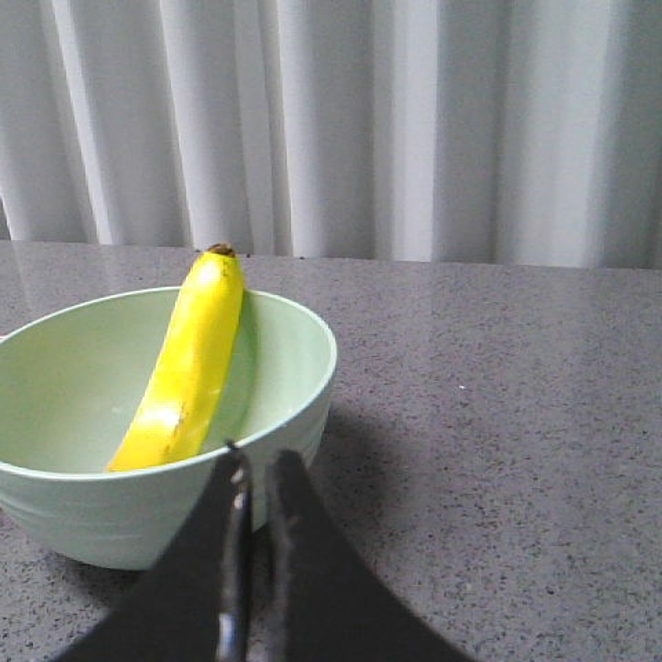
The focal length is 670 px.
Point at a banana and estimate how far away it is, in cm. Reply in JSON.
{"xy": [170, 424], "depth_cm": 37.4}
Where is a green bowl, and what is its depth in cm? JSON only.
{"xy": [42, 407], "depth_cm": 40.2}
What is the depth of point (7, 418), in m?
0.377
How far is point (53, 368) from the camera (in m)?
0.414
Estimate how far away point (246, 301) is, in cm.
42.1
